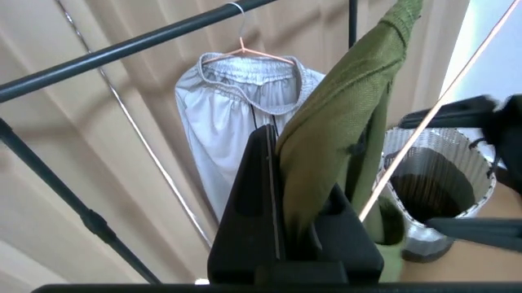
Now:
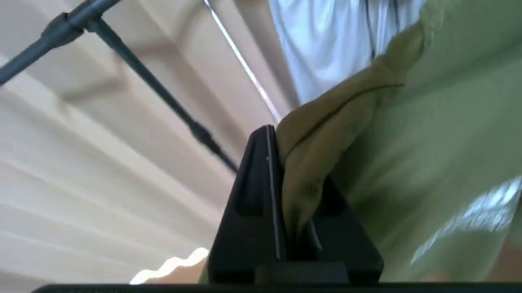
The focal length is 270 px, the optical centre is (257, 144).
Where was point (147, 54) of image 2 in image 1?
[42, 135]
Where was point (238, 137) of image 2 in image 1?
[138, 220]
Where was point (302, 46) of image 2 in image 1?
[204, 139]
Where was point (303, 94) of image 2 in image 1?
[205, 178]
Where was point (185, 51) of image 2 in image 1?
[87, 134]
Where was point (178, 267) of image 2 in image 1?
out of view
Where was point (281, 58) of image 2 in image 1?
[186, 145]
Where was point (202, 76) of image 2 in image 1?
[103, 158]
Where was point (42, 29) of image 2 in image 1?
out of view
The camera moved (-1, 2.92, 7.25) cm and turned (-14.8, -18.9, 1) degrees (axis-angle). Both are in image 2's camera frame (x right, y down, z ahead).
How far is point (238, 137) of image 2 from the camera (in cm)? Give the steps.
Match in image 1: (138, 220)
Lens distortion: small
Corrected for the turn = (138, 220) rotated by (14.8, 18.9, -1) degrees = (237, 146)
Shift in y = 146 − 137 = 9 px, too small to triangulate
Depth by eye ≈ 95.3 cm
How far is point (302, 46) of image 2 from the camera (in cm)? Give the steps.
Match in image 1: (204, 139)
Lens distortion: small
Corrected for the turn = (204, 139) rotated by (14.8, 18.9, -1) degrees = (293, 67)
Shift in y = 67 − 46 = 21 px
Pixels from centre = 67 − 144 = -77 px
Depth = (focal length × move down − pixels from centre × move ahead) ÷ shift = (270 × 2.92 − (-77) × 7.25) ÷ 21 = (788.4 − (-558.25)) ÷ 21 = 1346.65 ÷ 21 = 64.1 cm
